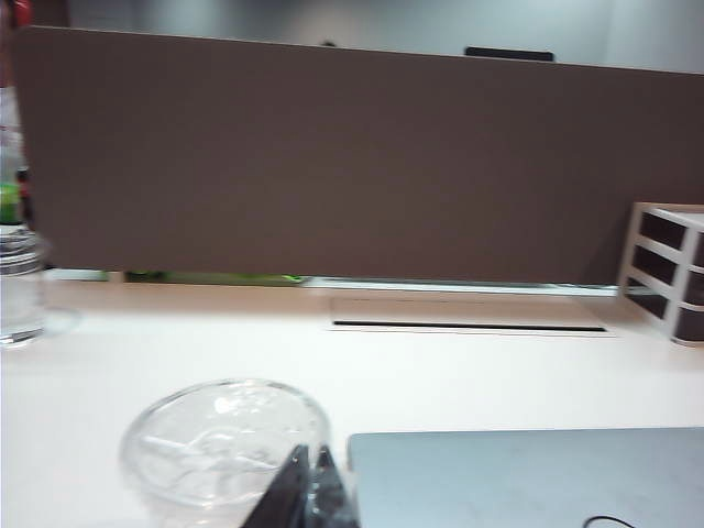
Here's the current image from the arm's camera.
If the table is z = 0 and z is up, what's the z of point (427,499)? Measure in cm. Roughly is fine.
2 cm
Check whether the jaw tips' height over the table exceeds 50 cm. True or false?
false
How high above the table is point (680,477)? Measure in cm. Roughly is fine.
2 cm
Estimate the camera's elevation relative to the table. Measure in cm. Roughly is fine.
27 cm
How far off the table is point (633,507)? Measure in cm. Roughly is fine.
2 cm
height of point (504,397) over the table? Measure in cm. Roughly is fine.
0 cm
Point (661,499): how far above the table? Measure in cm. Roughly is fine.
2 cm
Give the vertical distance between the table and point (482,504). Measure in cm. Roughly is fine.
2 cm
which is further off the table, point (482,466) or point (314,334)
point (482,466)
